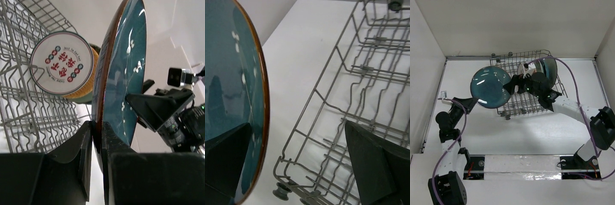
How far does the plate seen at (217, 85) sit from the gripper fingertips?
Roughly 4.0 in

